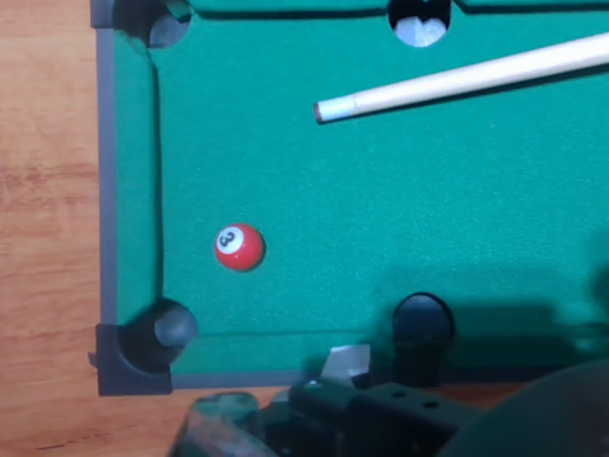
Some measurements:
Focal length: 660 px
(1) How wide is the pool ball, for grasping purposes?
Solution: Close to 1 inch.
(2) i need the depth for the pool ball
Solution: The pool ball sits about 14 inches away.
